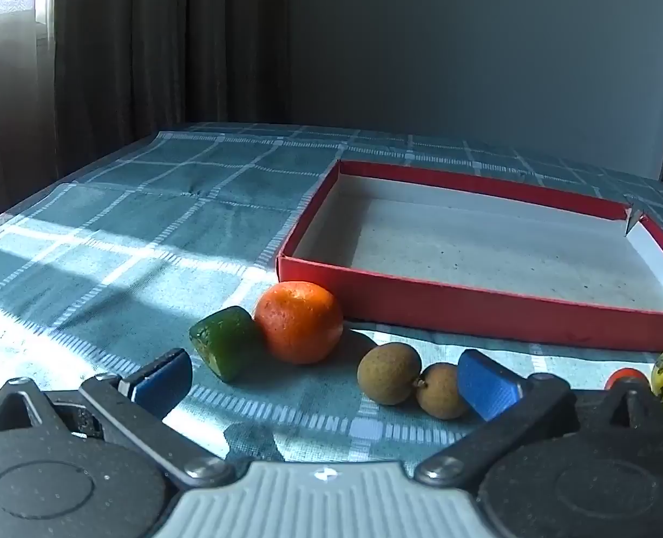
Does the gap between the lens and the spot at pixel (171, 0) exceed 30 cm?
Yes.
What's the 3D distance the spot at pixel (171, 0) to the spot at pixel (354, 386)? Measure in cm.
91.8
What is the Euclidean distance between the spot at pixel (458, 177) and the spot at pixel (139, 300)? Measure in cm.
29.1
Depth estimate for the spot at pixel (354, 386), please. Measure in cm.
18.4
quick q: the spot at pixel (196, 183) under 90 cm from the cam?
Yes.
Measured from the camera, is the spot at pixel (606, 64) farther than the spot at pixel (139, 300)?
Yes.
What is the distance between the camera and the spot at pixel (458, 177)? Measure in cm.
36.0
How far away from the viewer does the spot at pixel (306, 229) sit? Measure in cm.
27.2
